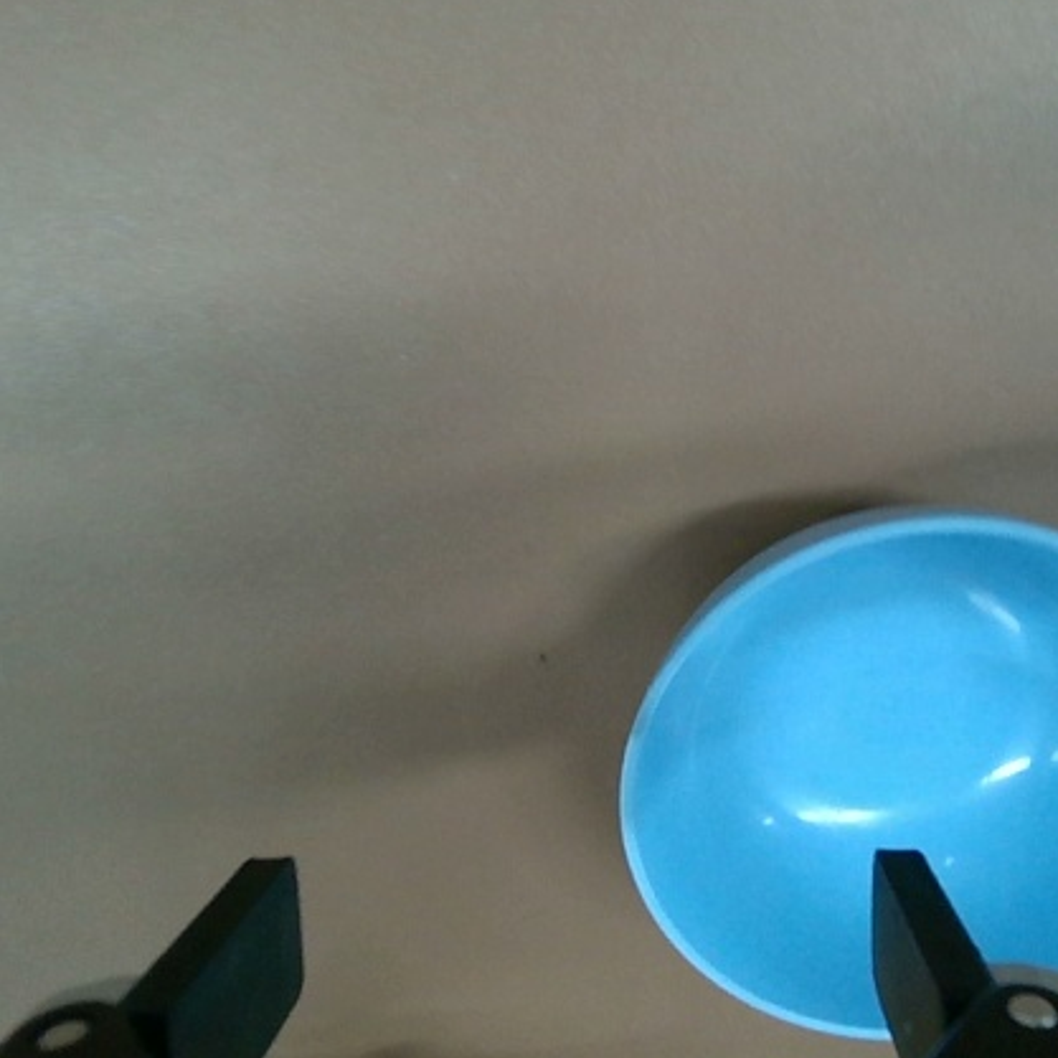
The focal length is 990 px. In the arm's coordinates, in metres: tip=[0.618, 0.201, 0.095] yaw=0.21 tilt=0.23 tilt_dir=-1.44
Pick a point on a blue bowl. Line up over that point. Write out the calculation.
Blue bowl: pixel (967, 688)
Spot straight below the gripper: (620, 616)
Gap right in the picture ~ 0.090 m
Gap up in the picture ~ -0.017 m
Picture right, in the arm's axes = (cos(yaw), sin(yaw)) = (cos(0.21), sin(0.21)) = (0.978, 0.208)
Picture up, in the arm's axes = (-sin(yaw), cos(yaw)) = (-0.208, 0.978)
Move = gap right * picture right + gap up * picture up = 0.090 * (0.978, 0.208) + (-0.017) * (-0.208, 0.978) = (0.092, 0.002) m
Goal = tip + move = (0.618, 0.201) + (0.092, 0.002) = (0.710, 0.203) m
Length of the move = sqrt(0.092**2 + 0.002**2) = 0.092 m
Lined up to begin with (within 0.02 m)? 0.092 >= 0.02, so no
